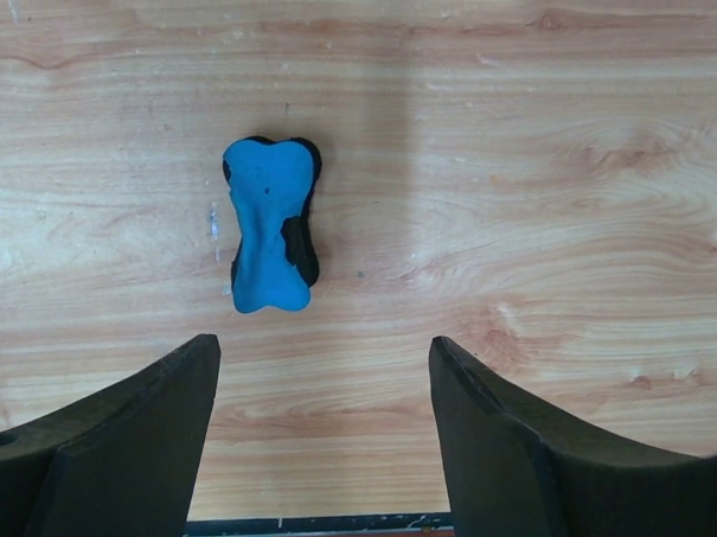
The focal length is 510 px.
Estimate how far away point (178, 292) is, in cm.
24.4
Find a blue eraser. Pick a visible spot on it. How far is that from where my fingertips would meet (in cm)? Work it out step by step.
Where the fingertips would meet: pixel (323, 348), depth ≈ 14.9 cm
Blue eraser: pixel (269, 168), depth ≈ 20.4 cm
Ahead = object depth - fingertip depth = 20.4 - 14.9 = 5.5 cm
Right of the fingertips ≈ -2.4 cm
Down from the fingertips ≈ -6.4 cm
Total distance = √(ahead² + right² + down²) = √(5.5² + (-2.4)² + (-6.4)²) = 8.8 cm
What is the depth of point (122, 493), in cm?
8.5
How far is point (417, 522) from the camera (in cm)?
30.1
